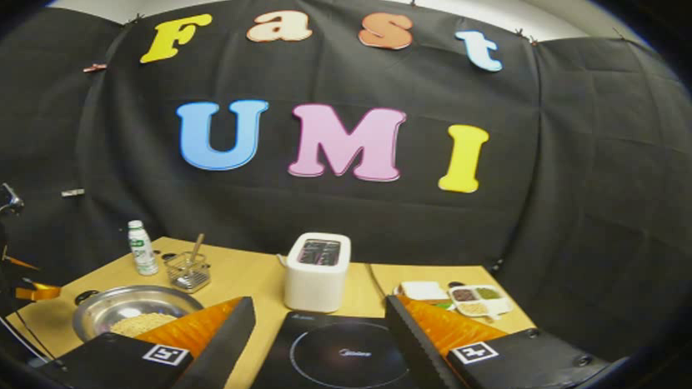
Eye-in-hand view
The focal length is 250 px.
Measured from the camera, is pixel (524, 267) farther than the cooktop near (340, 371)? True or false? True.
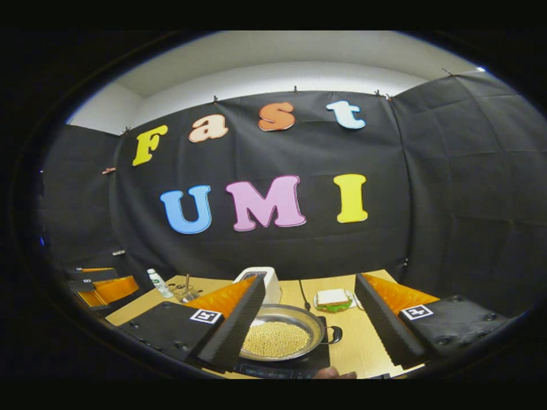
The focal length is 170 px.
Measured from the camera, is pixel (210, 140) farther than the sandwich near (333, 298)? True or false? True.
